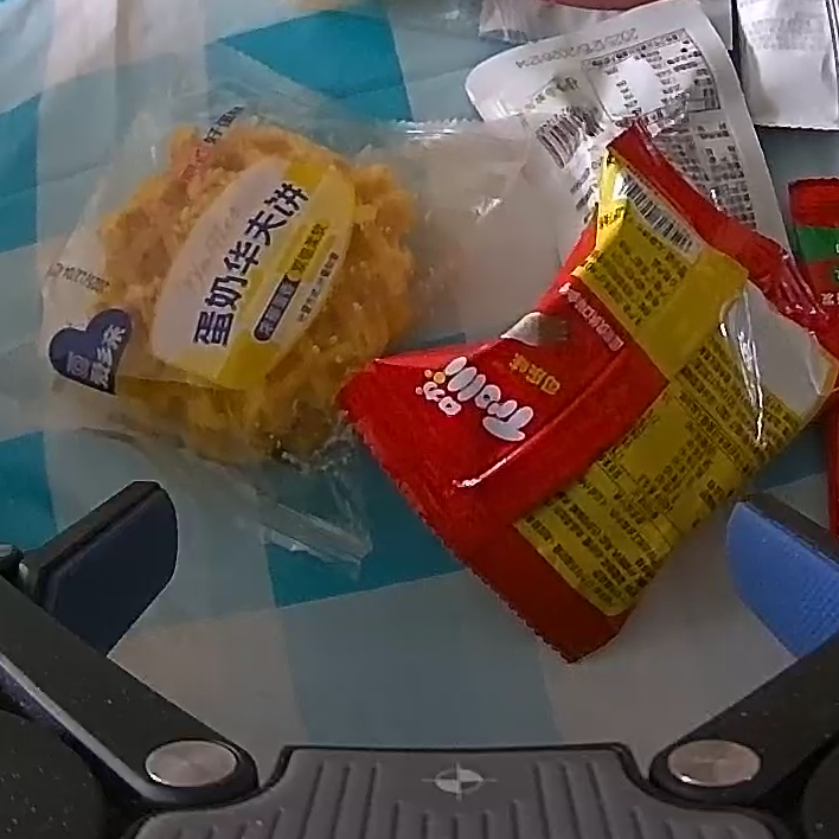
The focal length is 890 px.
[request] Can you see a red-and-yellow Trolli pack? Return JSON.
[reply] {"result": true}
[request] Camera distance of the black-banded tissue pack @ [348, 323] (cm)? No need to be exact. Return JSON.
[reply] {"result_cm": null}
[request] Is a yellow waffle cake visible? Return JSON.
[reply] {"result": true}
